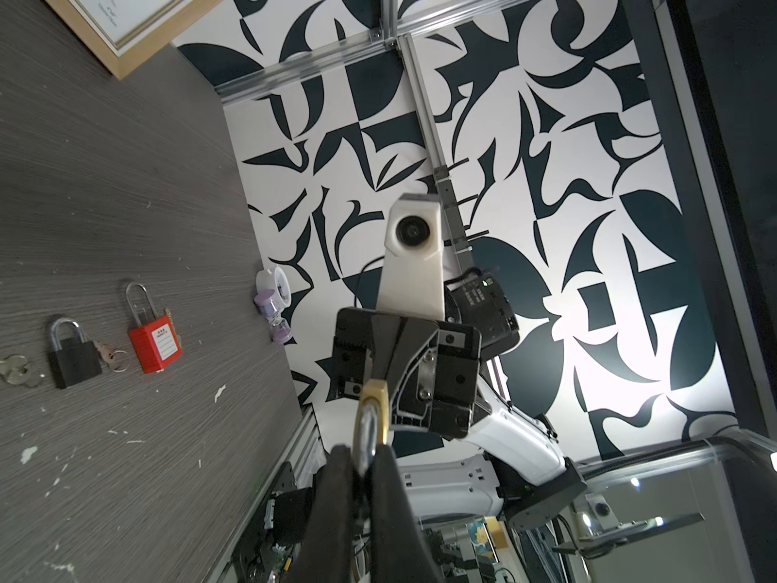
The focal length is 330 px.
Centring the red padlock located at (156, 341) horizontally in the photo means moving it to the right.
To bring the black padlock located at (72, 357) to the horizontal middle of the image, push it to the right.
